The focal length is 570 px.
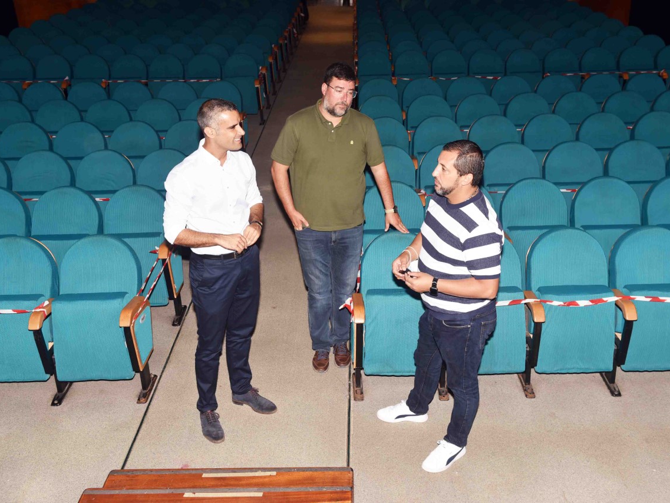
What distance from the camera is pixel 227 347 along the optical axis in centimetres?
285

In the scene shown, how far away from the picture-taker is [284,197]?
2.87m

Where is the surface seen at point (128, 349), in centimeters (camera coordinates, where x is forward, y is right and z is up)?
(293, -106, -51)

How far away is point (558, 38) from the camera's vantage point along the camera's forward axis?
915 cm

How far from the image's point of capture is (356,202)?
292 centimetres

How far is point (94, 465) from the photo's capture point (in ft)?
8.71

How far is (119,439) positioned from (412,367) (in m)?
1.51

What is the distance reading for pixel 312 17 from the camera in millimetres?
15578

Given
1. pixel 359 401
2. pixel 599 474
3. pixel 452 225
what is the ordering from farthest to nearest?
pixel 359 401 > pixel 599 474 > pixel 452 225

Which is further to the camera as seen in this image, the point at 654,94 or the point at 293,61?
the point at 293,61

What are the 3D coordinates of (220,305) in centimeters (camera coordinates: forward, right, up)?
(256, -52, -24)

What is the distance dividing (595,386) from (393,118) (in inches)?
125

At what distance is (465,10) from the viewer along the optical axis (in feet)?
36.9

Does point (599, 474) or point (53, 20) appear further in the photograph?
point (53, 20)

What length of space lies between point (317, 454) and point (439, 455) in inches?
22.3

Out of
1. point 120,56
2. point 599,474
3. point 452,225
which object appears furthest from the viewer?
point 120,56

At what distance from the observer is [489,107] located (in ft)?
18.8

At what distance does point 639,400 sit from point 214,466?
2.19 metres

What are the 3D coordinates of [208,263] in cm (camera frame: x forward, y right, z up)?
(249, -55, -5)

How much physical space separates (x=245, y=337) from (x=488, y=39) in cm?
770

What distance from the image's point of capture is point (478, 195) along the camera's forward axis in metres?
2.18

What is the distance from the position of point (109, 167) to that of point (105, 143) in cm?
77

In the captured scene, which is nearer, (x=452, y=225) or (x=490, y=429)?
(x=452, y=225)
